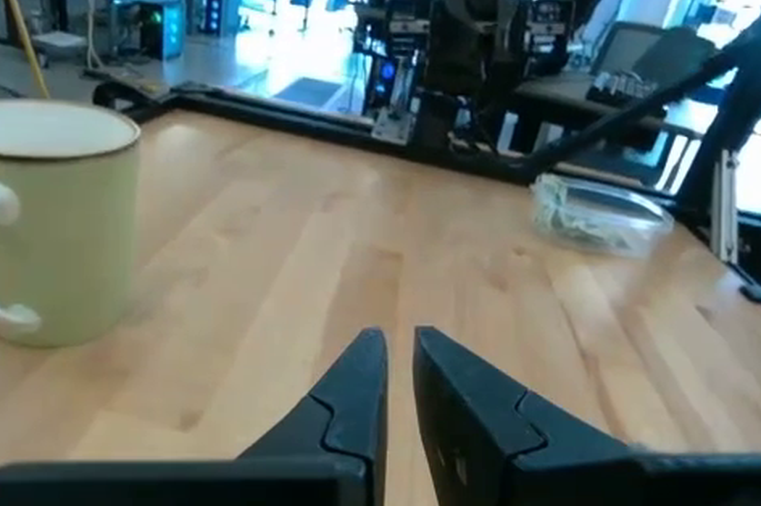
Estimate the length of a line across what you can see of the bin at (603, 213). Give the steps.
True size ~ 14.4 cm
Opposite edges: (534, 200), (663, 233)
Apparent size = sqrt((663 - 534)**2 + (233 - 200)**2) = 133 px
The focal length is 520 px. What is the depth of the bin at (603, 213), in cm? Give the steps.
Depth = focal length * true size / apparent size = 520 * 14.4 / 133 = 56.3 cm
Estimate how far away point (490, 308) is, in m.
0.436
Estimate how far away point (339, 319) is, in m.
0.384
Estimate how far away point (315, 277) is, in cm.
42.8
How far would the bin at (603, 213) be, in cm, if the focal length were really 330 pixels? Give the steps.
Depth = focal length * true size / apparent size = 330 * 14.4 / 133 = 35.7 cm
